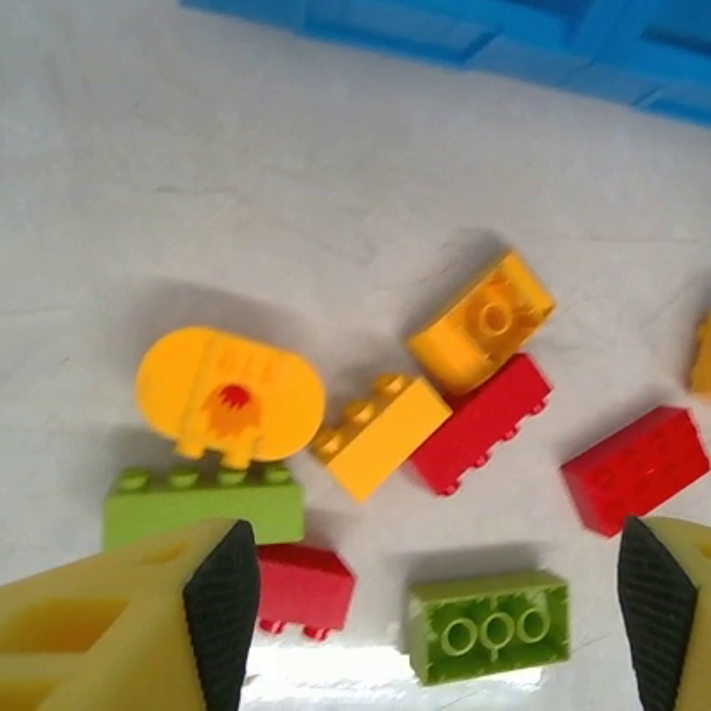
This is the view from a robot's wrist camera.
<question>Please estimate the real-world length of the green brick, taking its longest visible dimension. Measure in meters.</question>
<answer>0.068</answer>
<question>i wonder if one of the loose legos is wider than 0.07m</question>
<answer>No.</answer>
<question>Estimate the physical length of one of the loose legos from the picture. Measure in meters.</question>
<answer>0.066</answer>
